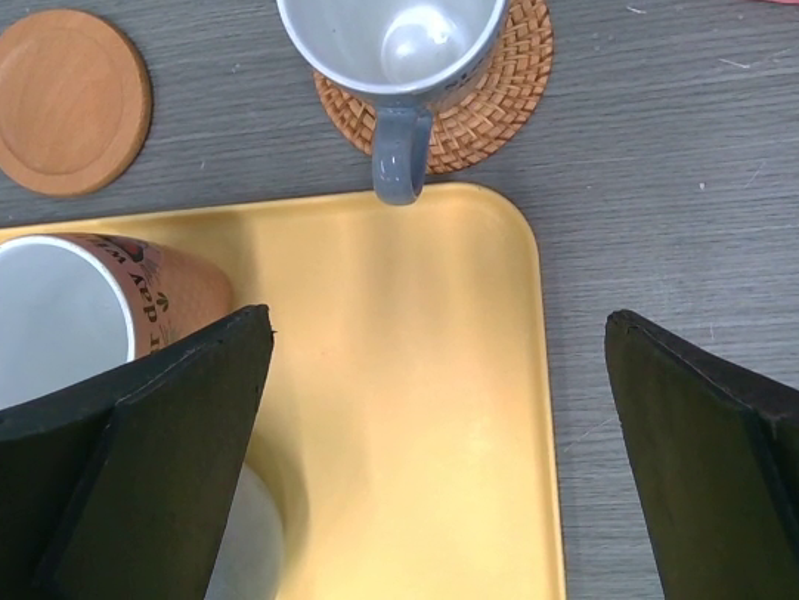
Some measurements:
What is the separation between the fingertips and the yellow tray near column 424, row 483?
around 146 millimeters

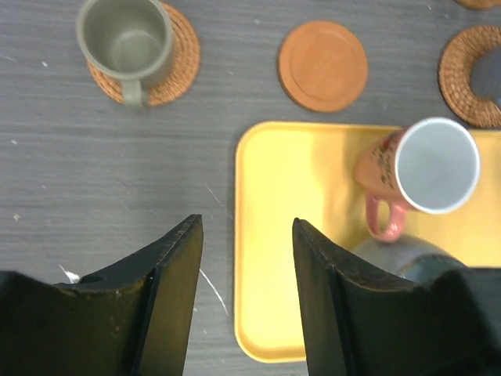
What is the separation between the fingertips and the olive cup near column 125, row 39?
around 219 millimeters

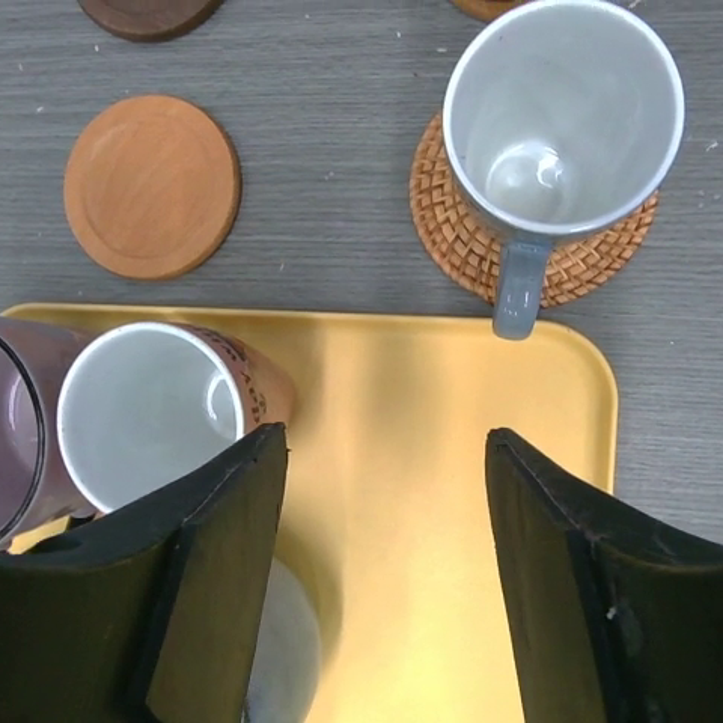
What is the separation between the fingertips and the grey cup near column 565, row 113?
around 155 millimeters

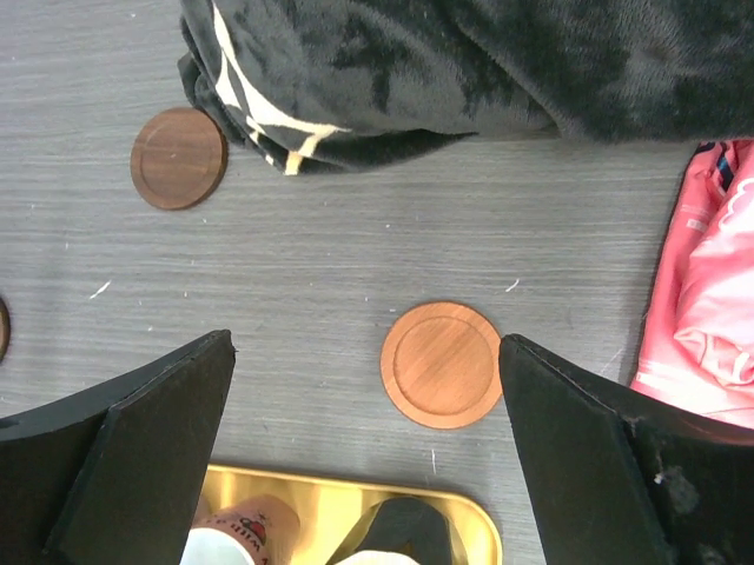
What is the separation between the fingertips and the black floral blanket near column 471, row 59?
around 166 millimeters

